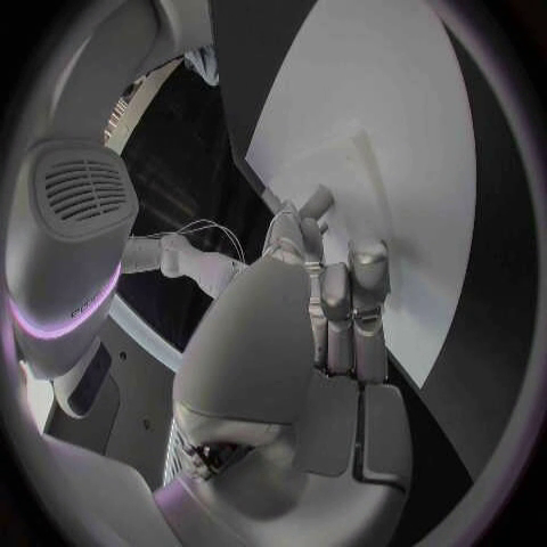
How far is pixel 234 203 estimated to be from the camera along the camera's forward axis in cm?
109.9

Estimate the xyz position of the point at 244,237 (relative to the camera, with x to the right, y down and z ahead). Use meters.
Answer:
(-0.252, -0.246, 1.227)

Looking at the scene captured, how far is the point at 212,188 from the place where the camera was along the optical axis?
1022 millimetres

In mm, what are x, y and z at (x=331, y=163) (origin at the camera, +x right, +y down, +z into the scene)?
(35, -56, 84)

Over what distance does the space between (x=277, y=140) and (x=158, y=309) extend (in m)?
1.781

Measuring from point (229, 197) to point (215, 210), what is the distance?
0.432 feet

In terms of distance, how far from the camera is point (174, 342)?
1.574 m

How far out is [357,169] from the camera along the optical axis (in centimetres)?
6.8

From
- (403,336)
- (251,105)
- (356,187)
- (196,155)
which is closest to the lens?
(356,187)

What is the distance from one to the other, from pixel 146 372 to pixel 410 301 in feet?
6.501

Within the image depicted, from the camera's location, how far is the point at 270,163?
0.620 ft

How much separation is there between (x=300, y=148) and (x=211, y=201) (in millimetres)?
1138

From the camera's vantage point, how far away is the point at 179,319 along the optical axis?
143.2cm

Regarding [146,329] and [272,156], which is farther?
[146,329]

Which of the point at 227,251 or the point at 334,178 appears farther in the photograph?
the point at 227,251

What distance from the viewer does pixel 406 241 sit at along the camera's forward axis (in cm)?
7.2

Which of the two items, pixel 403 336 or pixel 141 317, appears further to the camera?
pixel 141 317

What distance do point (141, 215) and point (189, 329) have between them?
3.382 ft

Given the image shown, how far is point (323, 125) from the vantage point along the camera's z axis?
2.74 inches

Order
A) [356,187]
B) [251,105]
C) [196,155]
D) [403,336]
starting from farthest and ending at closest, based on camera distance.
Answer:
[196,155], [403,336], [251,105], [356,187]

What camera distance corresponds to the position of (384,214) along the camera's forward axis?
0.242 feet

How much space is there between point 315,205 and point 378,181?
0.175 ft

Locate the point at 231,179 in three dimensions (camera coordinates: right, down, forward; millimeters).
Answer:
(-316, -557, 1018)
